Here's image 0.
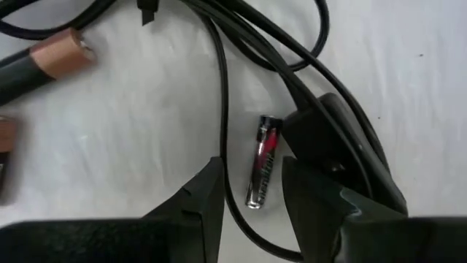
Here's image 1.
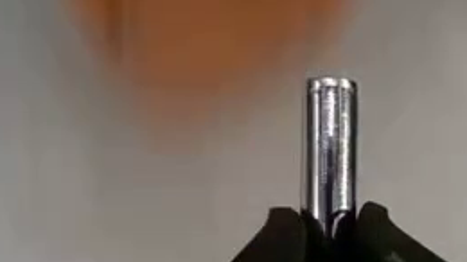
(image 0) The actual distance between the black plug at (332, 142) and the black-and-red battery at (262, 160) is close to 3 centimeters.
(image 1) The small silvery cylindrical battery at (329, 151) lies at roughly 10 centimeters from the camera.
